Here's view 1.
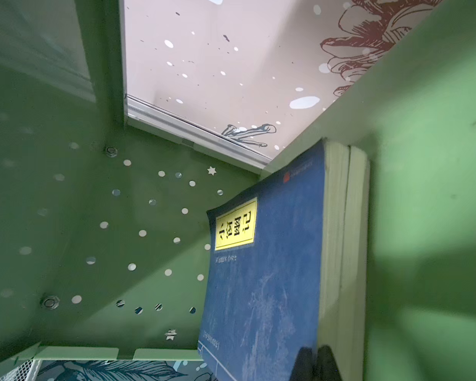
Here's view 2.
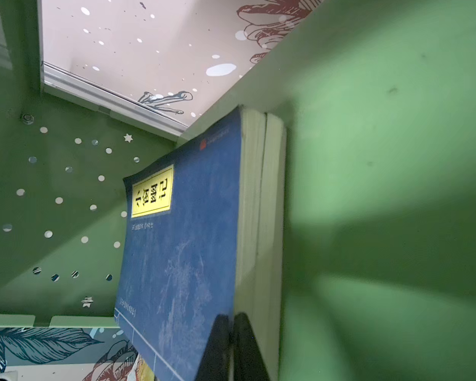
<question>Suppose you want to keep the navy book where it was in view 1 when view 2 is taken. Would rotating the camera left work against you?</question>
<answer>No.</answer>
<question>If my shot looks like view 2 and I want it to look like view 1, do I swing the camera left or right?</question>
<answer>Left.</answer>
